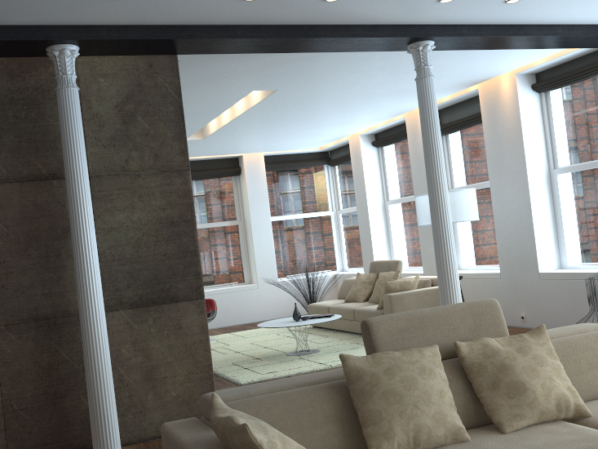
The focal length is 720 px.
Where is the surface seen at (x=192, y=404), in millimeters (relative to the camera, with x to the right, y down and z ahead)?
(-816, 1374, 5470)

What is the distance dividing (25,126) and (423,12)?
3.11 metres

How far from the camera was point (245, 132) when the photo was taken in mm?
10435

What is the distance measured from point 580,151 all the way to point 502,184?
1.01 metres

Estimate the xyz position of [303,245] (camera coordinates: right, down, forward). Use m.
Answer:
(0.09, 0.39, 13.67)

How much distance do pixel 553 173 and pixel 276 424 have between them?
21.3 ft

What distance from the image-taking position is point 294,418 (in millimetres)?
3154

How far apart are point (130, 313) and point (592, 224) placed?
536 centimetres

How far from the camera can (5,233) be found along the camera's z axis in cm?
503

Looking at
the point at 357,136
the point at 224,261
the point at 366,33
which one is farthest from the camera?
the point at 224,261

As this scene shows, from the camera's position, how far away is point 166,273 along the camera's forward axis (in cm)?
546

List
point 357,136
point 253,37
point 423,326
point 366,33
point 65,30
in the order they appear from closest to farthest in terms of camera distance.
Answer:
point 423,326 → point 65,30 → point 253,37 → point 366,33 → point 357,136

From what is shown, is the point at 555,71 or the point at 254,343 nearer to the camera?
the point at 555,71

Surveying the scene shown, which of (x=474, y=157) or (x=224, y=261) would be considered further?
(x=224, y=261)

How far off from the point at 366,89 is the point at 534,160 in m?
2.15

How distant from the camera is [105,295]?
5273mm

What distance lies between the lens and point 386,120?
35.8 ft

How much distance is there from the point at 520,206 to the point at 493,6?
3.49 m

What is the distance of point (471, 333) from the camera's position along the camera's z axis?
3671 millimetres

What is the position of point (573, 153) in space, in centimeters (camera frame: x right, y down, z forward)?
(311, -81, 839)

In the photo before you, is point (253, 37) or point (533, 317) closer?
point (253, 37)

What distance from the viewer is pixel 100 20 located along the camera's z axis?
487cm

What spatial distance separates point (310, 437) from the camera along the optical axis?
10.3 feet
